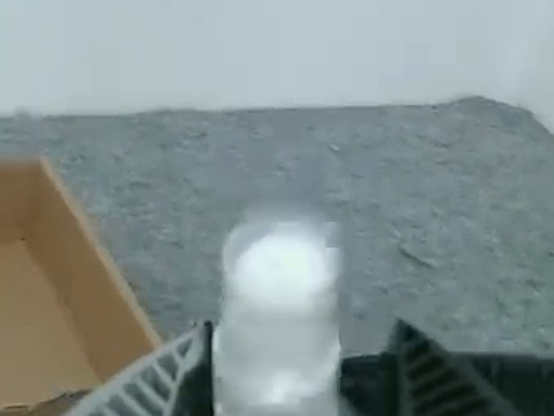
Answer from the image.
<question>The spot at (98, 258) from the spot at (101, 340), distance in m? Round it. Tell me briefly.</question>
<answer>Around 0.04 metres.</answer>
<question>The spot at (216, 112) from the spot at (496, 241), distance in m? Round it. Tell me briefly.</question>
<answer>Around 0.23 metres.</answer>
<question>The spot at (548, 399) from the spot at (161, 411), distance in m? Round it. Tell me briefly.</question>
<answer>Around 0.08 metres.</answer>
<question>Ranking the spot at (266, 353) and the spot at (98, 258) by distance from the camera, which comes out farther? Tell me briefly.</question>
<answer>Probably the spot at (98, 258).</answer>
